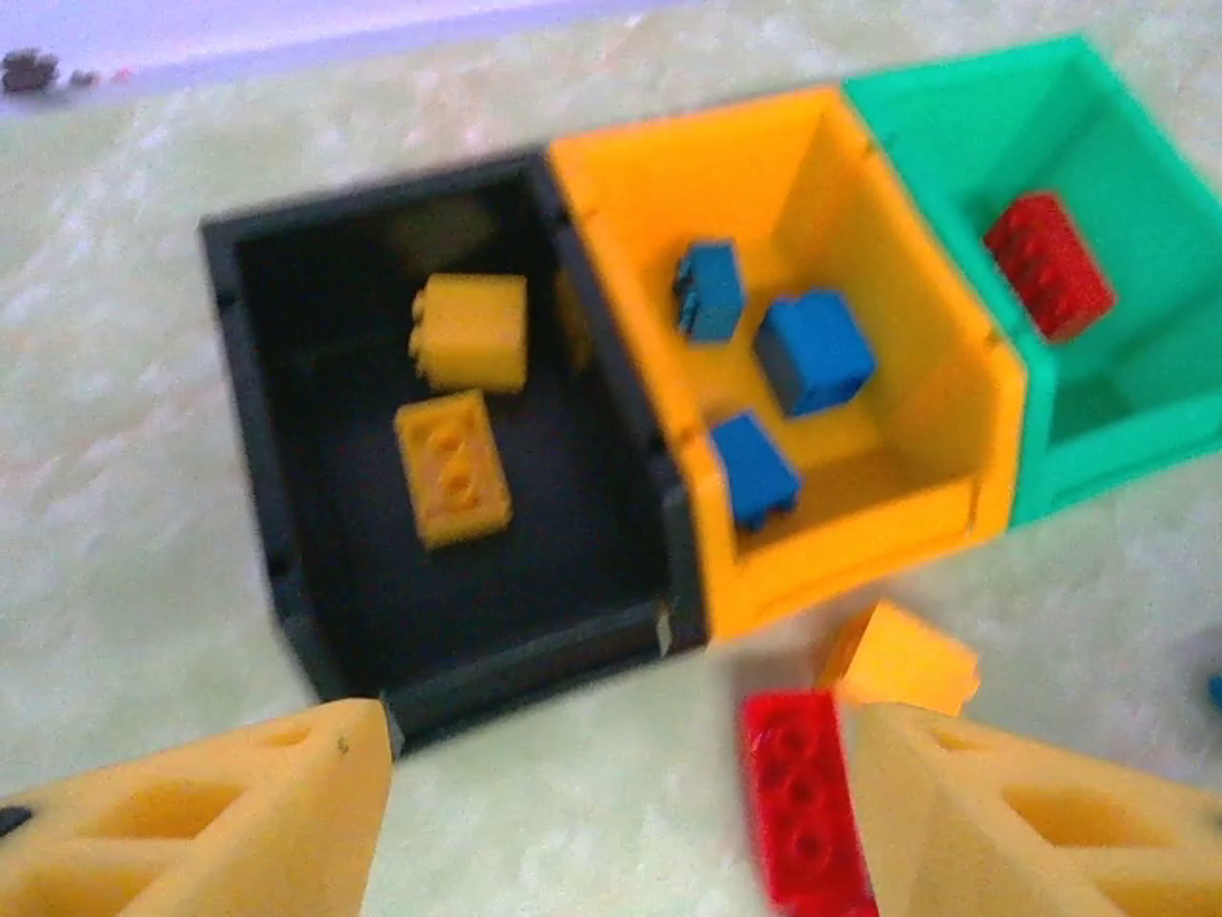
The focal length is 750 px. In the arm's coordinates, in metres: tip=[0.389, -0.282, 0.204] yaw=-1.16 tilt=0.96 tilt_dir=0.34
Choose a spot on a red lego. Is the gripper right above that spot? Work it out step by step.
Red lego: at (1037, 247)
Spot straight below the gripper: (568, 769)
Error right in the image ≈ 0.200 m
Error up in the image ≈ 0.216 m
Image right, in the arm's axes = (cos(yaw), sin(yaw)) = (cos(-1.16), sin(-1.16)) = (0.399, -0.917)
Image up, in the arm's axes = (-sin(yaw), cos(yaw)) = (0.917, 0.399)
Move = error right × image right + error up × image up = 0.200 × (0.399, -0.917) + 0.216 × (0.917, 0.399) = (0.278, -0.097) m
New position = tip + move = (0.389, -0.282) + (0.278, -0.097) = (0.667, -0.379) m
Length of the move = √(0.278² + (-0.097)²) = 0.294 m
Lined up (within 0.02 m)? 0.294 ≥ 0.02, so no
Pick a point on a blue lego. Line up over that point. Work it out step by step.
Blue lego: at (812, 352)
Spot straight below the gripper: (568, 769)
Error right in the image ≈ 0.089 m
Error up in the image ≈ 0.151 m
Image right, in the arm's axes = (cos(yaw), sin(yaw)) = (cos(-1.16), sin(-1.16)) = (0.399, -0.917)
Image up, in the arm's axes = (-sin(yaw), cos(yaw)) = (0.917, 0.399)
Move = error right × image right + error up × image up = 0.089 × (0.399, -0.917) + 0.151 × (0.917, 0.399) = (0.174, -0.021) m
New position = tip + move = (0.389, -0.282) + (0.174, -0.021) = (0.563, -0.303) m
Length of the move = √(0.174² + (-0.021)²) = 0.175 m
Lined up before moving (within 0.02 m)? 0.175 ≥ 0.02, so no
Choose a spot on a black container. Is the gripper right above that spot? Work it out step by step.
Black container: at (478, 629)
Spot straight below the gripper: (568, 769)
Error right in the image ≈ -0.035 m
Error up in the image ≈ 0.047 m
Image right, in the arm's axes = (cos(yaw), sin(yaw)) = (cos(-1.16), sin(-1.16)) = (0.399, -0.917)
Image up, in the arm's axes = (-sin(yaw), cos(yaw)) = (0.917, 0.399)
Move = error right × image right + error up × image up = -0.035 × (0.399, -0.917) + 0.047 × (0.917, 0.399) = (0.029, 0.051) m
New position = tip + move = (0.389, -0.282) + (0.029, 0.051) = (0.418, -0.231) m
Length of the move = √(0.029² + 0.051²) = 0.059 m
Lined up (within 0.02 m)? 0.059 ≥ 0.02, so no
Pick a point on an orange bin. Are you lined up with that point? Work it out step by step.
Orange bin: at (905, 467)
Spot straight below the gripper: (568, 769)
Error right in the image ≈ 0.134 m
Error up in the image ≈ 0.117 m
Image right, in the arm's axes = (cos(yaw), sin(yaw)) = (cos(-1.16), sin(-1.16)) = (0.399, -0.917)
Image up, in the arm's axes = (-sin(yaw), cos(yaw)) = (0.917, 0.399)
Move = error right × image right + error up × image up = 0.134 × (0.399, -0.917) + 0.117 × (0.917, 0.399) = (0.161, -0.076) m
New position = tip + move = (0.389, -0.282) + (0.161, -0.076) = (0.550, -0.358) m
Length of the move = √(0.161² + (-0.076)²) = 0.178 m
Lined up (within 0.02 m)? 0.178 ≥ 0.02, so no
